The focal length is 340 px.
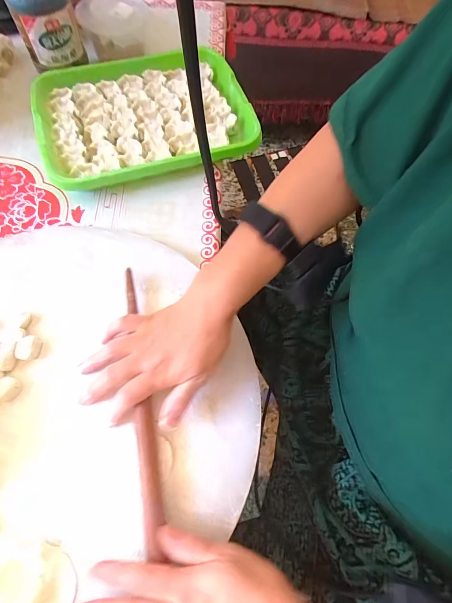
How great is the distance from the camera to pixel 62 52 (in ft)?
1.719

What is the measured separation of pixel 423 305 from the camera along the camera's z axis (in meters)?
0.236

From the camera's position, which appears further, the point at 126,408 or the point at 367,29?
the point at 367,29

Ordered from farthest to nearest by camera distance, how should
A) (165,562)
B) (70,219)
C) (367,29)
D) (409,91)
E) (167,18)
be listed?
(367,29) > (167,18) > (70,219) > (165,562) > (409,91)

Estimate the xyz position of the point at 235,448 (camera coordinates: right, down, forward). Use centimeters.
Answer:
(1.0, 15.1, 35.2)

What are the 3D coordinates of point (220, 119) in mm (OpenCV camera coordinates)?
(-8, -287, 540)

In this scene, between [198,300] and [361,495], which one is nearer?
[198,300]

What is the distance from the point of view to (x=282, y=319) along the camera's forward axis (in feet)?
1.652

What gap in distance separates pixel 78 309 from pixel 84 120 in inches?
12.44

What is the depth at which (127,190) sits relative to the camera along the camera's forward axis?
1.644 feet

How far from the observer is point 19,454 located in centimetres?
35.1

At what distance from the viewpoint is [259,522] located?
473 millimetres

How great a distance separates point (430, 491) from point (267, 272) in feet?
0.764

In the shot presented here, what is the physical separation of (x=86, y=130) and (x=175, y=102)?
14.7cm

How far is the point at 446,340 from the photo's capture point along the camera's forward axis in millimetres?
227

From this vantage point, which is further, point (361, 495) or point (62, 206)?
point (62, 206)

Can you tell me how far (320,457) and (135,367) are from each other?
28.4 cm

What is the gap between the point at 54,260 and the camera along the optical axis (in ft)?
1.406

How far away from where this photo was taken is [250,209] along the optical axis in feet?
1.060

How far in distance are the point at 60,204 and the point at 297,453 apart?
0.472 m

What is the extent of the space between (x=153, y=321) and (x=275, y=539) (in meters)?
0.330

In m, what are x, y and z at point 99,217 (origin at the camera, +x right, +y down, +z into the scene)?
(-0.176, -0.117, 0.479)

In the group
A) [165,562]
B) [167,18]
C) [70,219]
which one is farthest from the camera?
[167,18]
